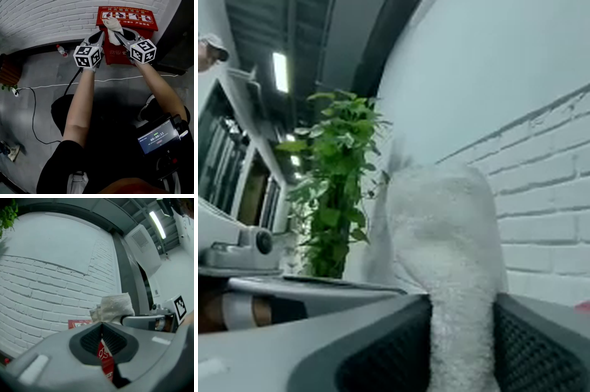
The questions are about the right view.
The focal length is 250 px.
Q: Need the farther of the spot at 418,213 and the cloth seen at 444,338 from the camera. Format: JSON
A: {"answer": "spot at 418,213"}
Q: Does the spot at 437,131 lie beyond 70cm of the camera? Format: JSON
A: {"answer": true}
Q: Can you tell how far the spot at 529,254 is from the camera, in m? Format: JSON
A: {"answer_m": 0.478}
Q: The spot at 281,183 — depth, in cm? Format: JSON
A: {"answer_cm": 635.1}
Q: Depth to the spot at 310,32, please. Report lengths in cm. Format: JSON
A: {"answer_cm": 319.0}
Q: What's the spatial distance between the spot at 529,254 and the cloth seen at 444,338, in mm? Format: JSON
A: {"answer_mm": 480}
